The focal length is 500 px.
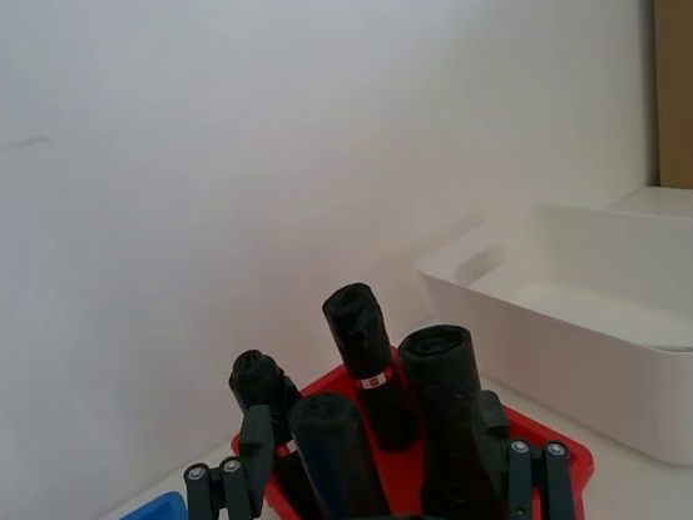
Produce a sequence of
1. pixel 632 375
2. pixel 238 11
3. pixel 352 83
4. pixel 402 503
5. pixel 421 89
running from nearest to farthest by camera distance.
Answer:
pixel 632 375 < pixel 402 503 < pixel 238 11 < pixel 352 83 < pixel 421 89

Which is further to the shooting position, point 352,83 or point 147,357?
point 352,83

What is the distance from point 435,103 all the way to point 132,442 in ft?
1.652

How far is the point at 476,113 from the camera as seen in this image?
0.637 metres

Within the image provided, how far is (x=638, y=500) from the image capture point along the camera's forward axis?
13.85 inches

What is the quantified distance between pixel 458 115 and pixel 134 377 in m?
0.478

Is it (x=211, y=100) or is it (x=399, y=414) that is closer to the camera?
(x=399, y=414)

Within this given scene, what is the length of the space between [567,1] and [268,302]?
588 mm

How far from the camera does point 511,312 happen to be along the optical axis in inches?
16.55

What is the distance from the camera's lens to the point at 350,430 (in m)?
0.277

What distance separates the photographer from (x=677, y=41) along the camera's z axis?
2.405 ft

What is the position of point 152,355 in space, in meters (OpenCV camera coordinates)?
(-0.189, 0.093, 0.483)

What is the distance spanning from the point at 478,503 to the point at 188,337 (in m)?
0.310

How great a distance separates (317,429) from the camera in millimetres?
272

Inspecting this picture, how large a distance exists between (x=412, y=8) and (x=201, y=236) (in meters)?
0.353

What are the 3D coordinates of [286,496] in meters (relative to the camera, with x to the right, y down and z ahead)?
(-0.047, 0.185, 0.387)

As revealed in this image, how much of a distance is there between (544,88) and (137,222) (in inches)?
22.37

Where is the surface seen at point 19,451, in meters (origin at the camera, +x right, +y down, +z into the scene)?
(-0.289, 0.169, 0.437)

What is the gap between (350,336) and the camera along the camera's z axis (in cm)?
39.2

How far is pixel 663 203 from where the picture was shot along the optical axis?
0.770m

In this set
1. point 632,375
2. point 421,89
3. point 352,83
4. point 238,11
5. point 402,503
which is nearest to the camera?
point 632,375

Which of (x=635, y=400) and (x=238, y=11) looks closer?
(x=635, y=400)

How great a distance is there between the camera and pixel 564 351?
38.8 centimetres
